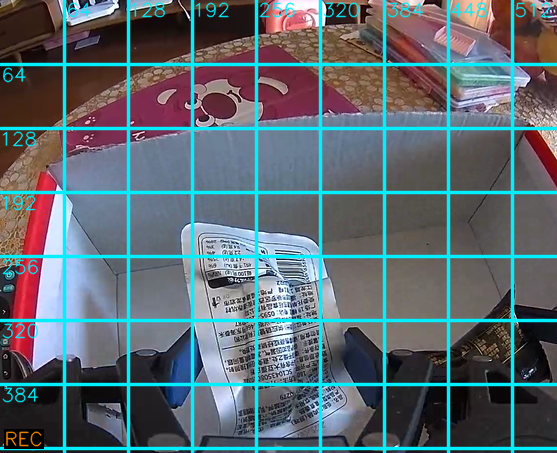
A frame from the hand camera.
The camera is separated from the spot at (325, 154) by 188mm.
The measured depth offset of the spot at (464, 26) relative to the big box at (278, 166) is 201mm.
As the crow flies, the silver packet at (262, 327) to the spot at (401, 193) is 133mm.
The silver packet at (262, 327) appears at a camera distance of 140mm.
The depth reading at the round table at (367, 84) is 377mm.
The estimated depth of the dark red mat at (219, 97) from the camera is 323mm.
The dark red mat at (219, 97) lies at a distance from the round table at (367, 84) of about 166mm.
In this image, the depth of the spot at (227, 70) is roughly 350mm.
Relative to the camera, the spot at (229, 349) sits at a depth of 136mm.
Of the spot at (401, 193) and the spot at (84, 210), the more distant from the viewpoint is the spot at (401, 193).
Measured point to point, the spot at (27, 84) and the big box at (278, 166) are 1686mm apart.
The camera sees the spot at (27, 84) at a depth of 1277mm.
